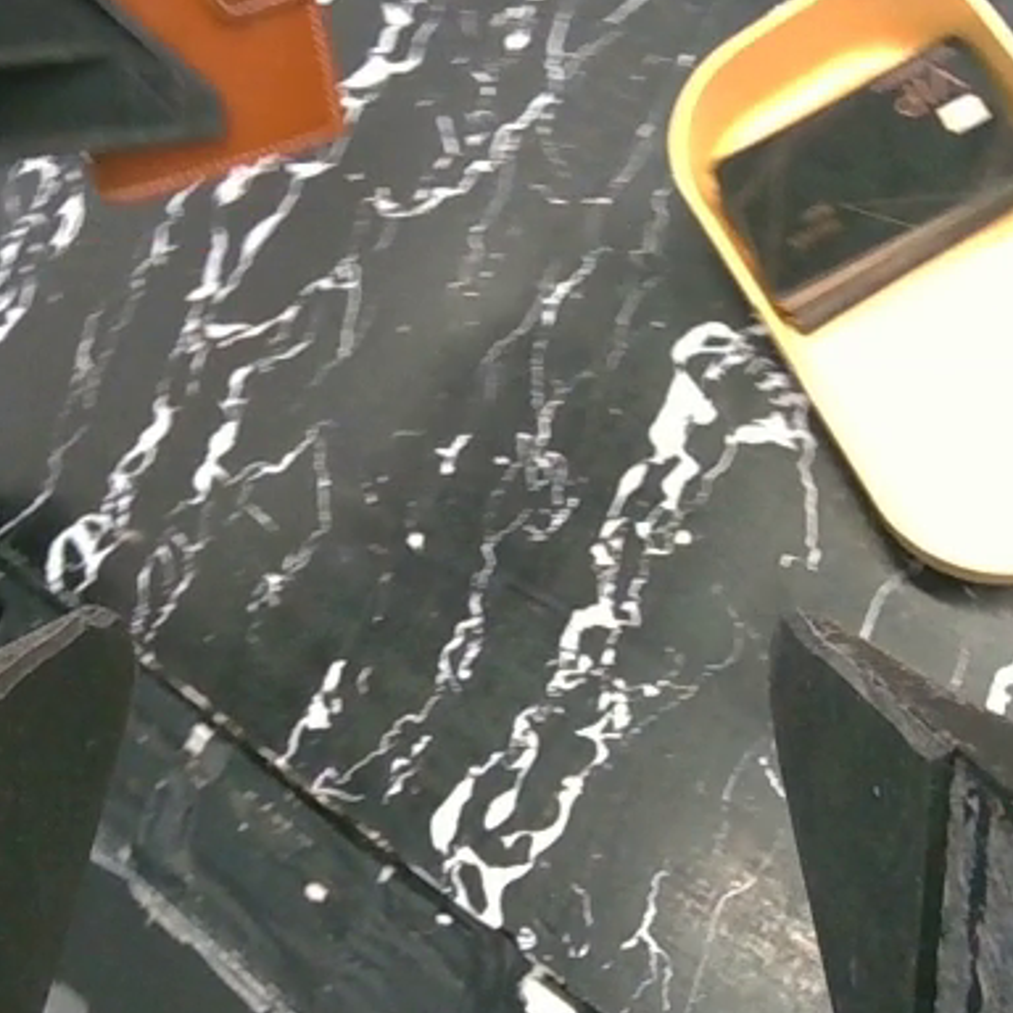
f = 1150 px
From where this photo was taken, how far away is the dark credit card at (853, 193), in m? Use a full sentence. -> Looking through the camera, the dark credit card at (853, 193) is about 0.356m away.
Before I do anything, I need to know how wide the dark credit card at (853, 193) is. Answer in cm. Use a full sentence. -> The dark credit card at (853, 193) is approximately 5.8cm in width.
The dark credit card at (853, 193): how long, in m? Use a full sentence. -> The maximum extent of the dark credit card at (853, 193) is roughly 0.084m.
